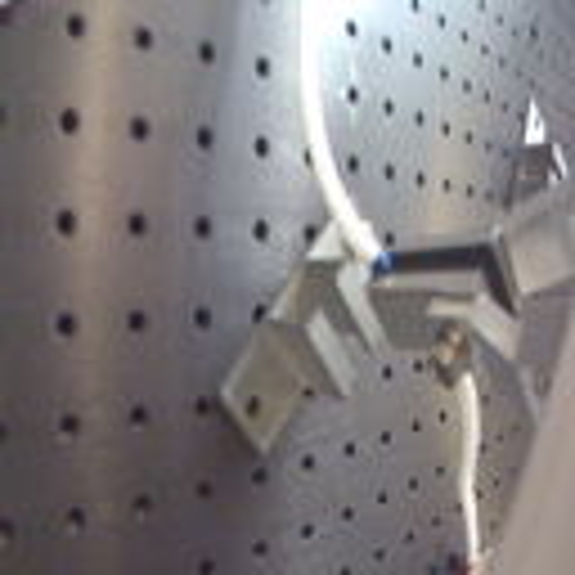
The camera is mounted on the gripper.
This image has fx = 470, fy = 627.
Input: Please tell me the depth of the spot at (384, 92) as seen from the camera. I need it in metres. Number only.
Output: 0.222
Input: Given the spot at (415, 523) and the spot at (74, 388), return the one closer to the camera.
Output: spot at (74, 388)
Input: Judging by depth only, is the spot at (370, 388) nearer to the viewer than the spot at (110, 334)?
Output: no
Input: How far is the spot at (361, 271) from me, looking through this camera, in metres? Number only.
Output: 0.210
